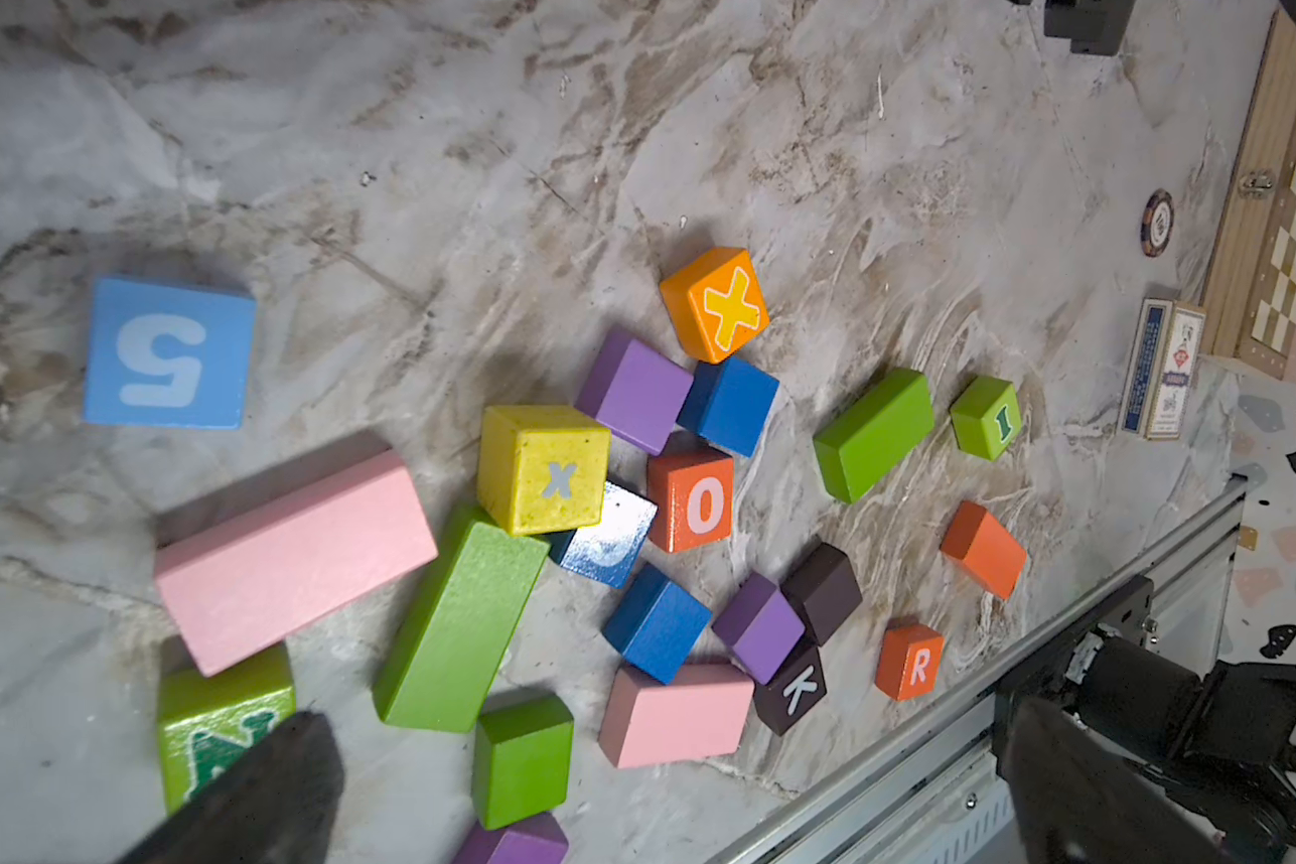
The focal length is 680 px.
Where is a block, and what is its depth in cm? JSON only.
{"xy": [169, 355], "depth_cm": 15.3}
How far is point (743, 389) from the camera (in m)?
0.249
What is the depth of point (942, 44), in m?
0.301
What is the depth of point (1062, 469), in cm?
43.4
